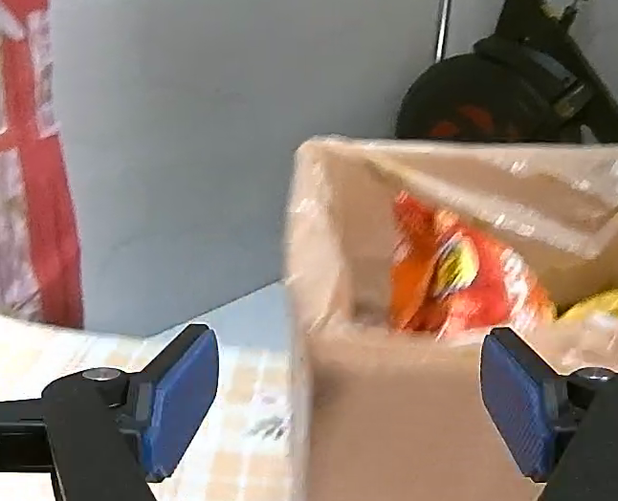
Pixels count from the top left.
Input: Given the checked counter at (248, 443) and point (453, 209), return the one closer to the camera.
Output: point (453, 209)
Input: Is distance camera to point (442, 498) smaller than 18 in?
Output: yes
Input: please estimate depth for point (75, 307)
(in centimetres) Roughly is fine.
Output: about 86 cm
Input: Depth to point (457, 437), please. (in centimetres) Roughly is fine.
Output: about 22 cm
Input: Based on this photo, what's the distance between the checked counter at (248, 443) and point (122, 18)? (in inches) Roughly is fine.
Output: about 33 in
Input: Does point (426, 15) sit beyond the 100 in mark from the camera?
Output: no
